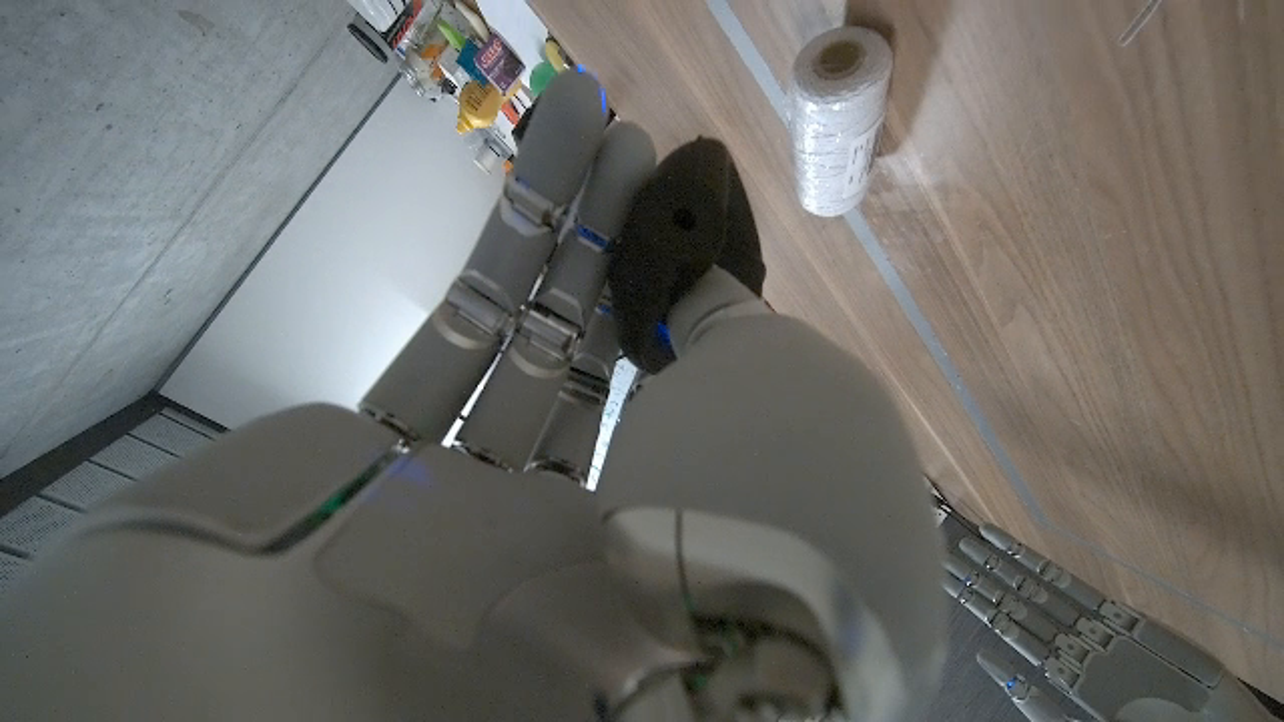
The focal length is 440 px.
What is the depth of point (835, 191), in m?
0.293
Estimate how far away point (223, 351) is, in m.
1.886
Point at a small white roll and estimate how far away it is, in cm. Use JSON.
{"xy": [839, 91], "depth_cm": 23.0}
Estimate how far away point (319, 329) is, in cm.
199.3
